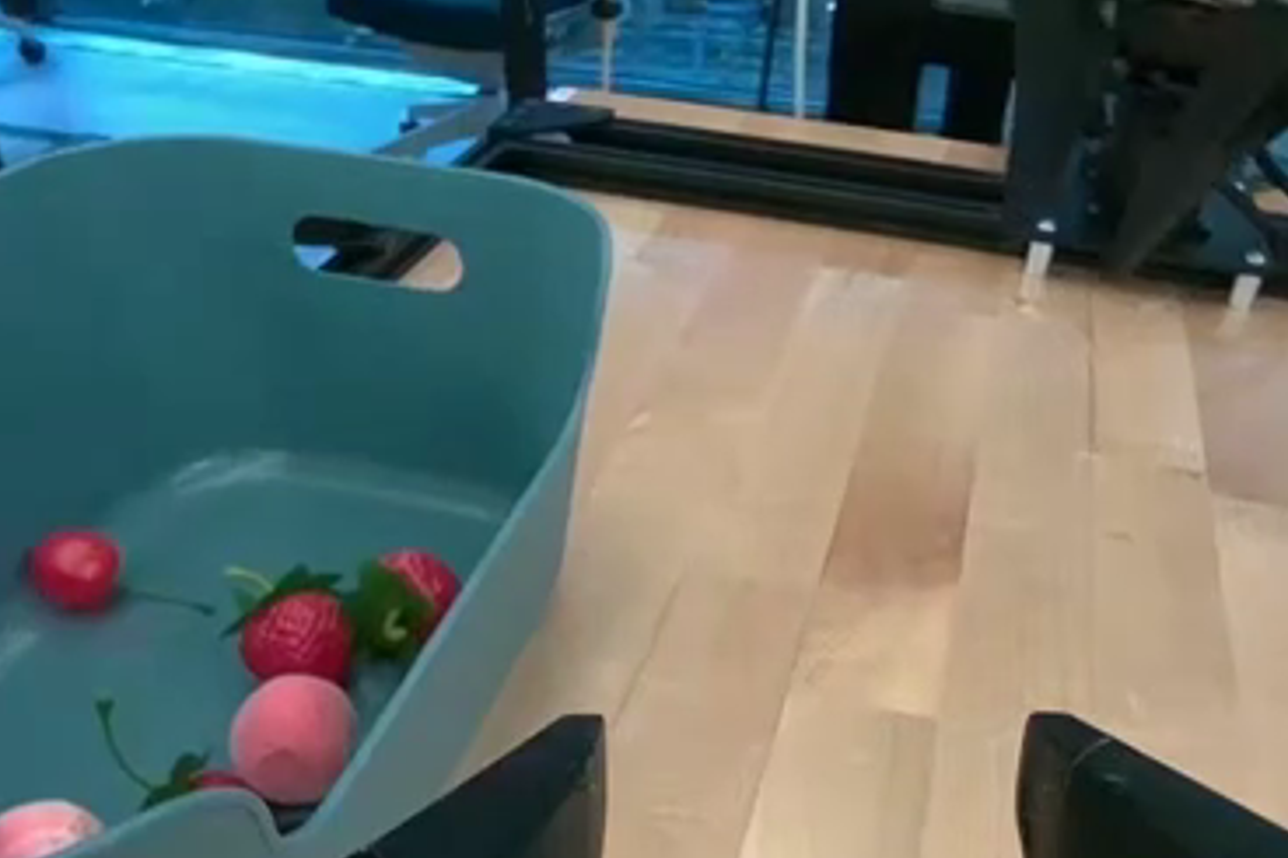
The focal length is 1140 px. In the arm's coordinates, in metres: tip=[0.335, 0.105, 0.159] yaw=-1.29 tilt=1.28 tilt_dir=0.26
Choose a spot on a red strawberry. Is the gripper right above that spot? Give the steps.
Red strawberry: pixel (407, 590)
Where the gripper would land: below the image
Offset right in the image: about -0.094 m
Offset up in the image: about 0.189 m
Image right, in the arm's axes = (cos(yaw), sin(yaw)) = (cos(-1.29), sin(-1.29)) = (0.277, -0.961)
Image up, in the arm's axes = (-sin(yaw), cos(yaw)) = (0.961, 0.277)
Move = offset right * image right + offset up * image up = -0.094 * (0.277, -0.961) + 0.189 * (0.961, 0.277) = (0.156, 0.143) m
Target = tip + move = (0.335, 0.105) + (0.156, 0.143) = (0.491, 0.248) m
Distance to move = sqrt(0.156^2 + 0.143^2) = 0.212 m
Lined up (within 0.02 m)? 0.212 >= 0.02, so no
